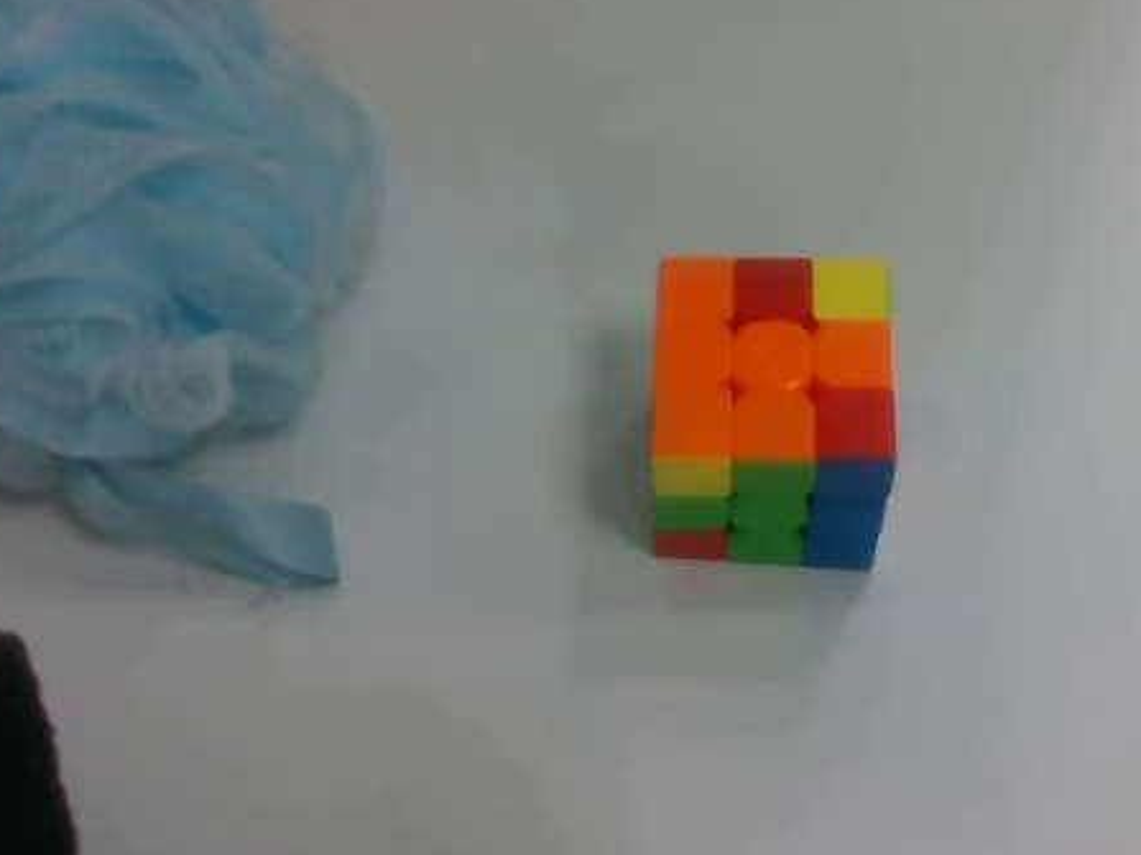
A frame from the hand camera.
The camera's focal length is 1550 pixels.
the multicoloured cube width across: 46mm
the multicoloured cube distance from lens: 298mm
